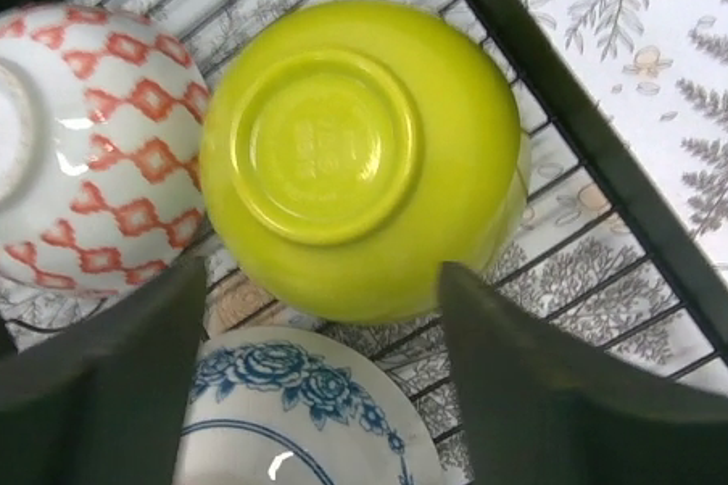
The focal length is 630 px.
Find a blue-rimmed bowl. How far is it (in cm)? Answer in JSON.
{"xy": [310, 474], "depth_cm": 18.0}
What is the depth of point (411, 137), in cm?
16.1
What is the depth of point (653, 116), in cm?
22.1
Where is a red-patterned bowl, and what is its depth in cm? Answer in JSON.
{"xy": [55, 123], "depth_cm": 19.8}
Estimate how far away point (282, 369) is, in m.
0.20
